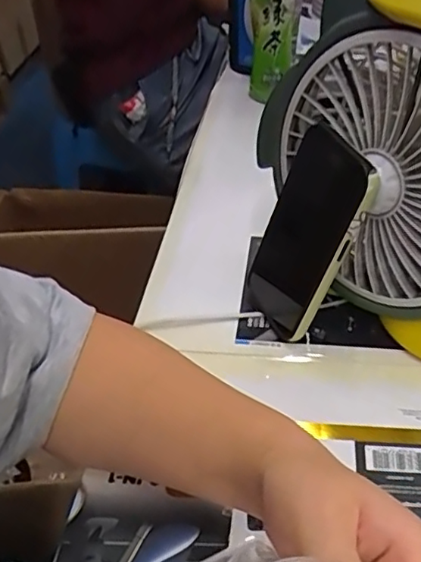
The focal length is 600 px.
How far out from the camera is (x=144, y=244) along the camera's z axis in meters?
0.81

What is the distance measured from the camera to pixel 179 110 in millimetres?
1246

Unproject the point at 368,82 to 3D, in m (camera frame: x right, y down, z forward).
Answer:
(0.105, -0.129, 0.397)

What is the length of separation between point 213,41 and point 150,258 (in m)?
0.70

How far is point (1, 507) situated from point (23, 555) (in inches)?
1.73

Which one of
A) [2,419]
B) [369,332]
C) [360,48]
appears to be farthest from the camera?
[369,332]

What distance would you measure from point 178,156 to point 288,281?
2.420 feet

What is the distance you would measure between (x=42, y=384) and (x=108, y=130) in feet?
3.44

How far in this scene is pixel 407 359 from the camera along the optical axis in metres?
0.44

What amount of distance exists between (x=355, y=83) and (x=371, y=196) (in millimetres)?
84

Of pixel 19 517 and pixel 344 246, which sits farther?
pixel 19 517

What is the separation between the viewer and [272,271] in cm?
57.5

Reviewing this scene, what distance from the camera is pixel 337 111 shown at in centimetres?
41.5

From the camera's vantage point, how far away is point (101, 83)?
1.30m

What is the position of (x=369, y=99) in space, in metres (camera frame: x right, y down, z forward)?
(0.107, -0.119, 0.399)

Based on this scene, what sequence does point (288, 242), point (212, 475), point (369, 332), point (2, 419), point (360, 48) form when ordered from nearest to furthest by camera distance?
point (212, 475), point (2, 419), point (360, 48), point (369, 332), point (288, 242)

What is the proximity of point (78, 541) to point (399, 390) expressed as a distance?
0.775 ft

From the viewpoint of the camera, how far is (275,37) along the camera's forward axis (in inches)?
29.89

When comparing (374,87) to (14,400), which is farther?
(374,87)

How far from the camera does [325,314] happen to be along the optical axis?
488 mm

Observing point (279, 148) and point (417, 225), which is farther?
point (279, 148)

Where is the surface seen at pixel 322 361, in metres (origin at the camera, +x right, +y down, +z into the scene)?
(0.086, 0.061, 0.444)

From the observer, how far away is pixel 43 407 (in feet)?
1.16
